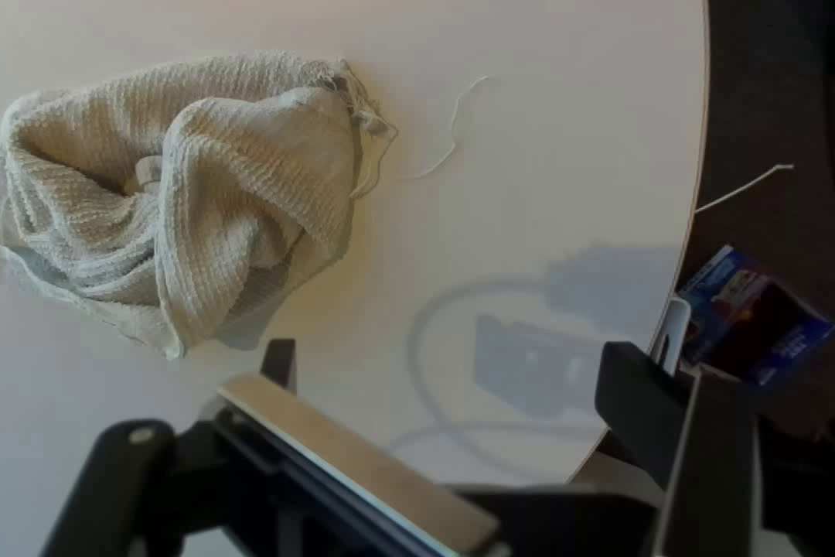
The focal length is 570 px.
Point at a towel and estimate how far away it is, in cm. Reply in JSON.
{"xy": [183, 171], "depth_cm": 31.4}
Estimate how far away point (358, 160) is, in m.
0.346
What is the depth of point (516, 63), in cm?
30.5
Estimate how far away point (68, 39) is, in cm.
35.5
